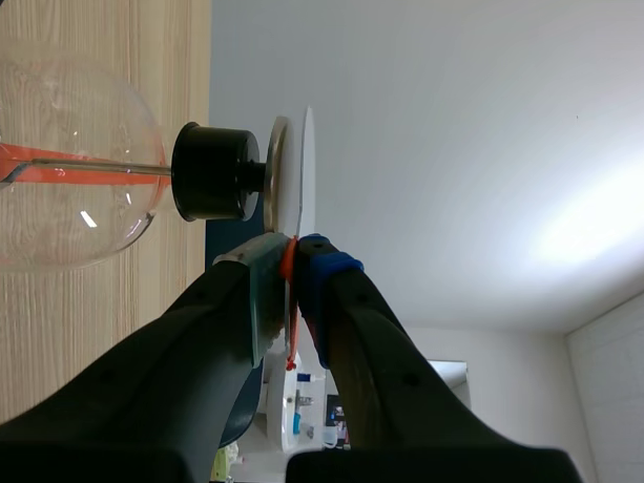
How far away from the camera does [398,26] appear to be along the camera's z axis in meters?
1.005

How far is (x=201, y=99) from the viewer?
1.677ft

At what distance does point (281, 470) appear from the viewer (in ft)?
7.456

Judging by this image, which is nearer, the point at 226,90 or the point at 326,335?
the point at 326,335

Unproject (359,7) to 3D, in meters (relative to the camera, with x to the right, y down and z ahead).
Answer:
(0.090, -0.559, 0.970)

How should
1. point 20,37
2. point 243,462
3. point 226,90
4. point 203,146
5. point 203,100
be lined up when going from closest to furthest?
point 203,146
point 20,37
point 203,100
point 226,90
point 243,462

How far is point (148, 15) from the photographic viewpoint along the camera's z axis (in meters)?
0.356

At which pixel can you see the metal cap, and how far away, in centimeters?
(276, 177), 15.1 centimeters

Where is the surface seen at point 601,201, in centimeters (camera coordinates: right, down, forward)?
(106.8, -15.5, 152.6)

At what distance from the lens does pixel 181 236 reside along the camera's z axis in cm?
47.2

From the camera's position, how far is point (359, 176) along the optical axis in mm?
1518

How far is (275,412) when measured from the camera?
7.607 ft

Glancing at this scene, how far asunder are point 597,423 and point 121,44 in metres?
3.021

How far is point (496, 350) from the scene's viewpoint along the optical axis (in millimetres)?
2730

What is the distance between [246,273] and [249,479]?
255.8cm

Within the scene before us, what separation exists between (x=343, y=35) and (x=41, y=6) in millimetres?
916

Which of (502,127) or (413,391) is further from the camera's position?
(502,127)

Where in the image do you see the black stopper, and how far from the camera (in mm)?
[212, 171], 150 mm

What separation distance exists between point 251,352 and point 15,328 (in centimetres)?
20.0

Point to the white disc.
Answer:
(305, 169)
